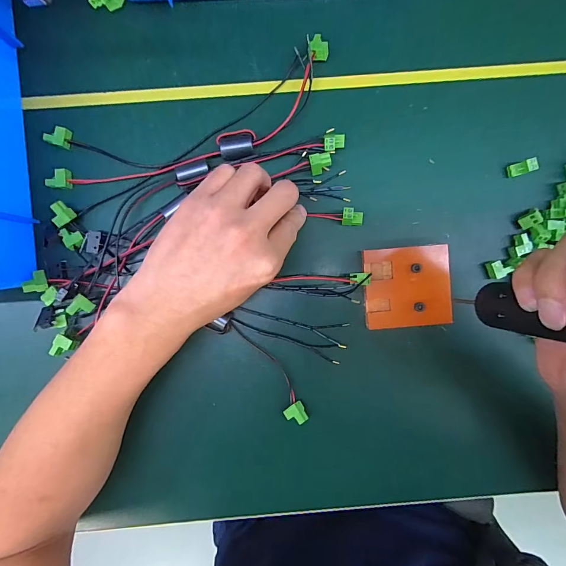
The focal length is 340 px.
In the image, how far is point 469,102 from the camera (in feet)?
1.034

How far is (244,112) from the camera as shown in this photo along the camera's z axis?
1.008ft

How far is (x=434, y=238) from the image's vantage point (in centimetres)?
31.6

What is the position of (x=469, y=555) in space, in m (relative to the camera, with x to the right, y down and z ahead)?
(0.178, 0.259, 0.323)

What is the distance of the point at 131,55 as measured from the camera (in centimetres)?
30.0

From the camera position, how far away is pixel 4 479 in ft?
0.796

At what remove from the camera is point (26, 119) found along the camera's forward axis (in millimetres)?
300

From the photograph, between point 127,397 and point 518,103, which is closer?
point 127,397

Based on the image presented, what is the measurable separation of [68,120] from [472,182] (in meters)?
0.367

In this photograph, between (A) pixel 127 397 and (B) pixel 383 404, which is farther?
(B) pixel 383 404

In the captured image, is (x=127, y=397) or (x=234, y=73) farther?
(x=234, y=73)

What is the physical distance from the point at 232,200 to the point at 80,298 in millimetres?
163

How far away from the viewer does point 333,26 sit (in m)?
0.302

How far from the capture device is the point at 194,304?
237 mm

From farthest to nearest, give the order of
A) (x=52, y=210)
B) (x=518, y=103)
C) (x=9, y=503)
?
(x=518, y=103)
(x=52, y=210)
(x=9, y=503)

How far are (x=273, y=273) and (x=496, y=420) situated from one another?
0.270 meters

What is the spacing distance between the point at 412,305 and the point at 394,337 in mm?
34

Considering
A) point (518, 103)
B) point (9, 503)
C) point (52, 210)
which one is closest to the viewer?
point (9, 503)

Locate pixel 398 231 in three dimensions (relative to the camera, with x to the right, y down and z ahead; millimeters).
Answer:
(108, -48, 318)

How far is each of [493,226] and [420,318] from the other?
0.111 meters

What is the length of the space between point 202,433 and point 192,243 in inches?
7.68

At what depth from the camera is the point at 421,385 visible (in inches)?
12.59

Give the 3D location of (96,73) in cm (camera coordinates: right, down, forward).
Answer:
(-16.4, -18.4, 29.9)
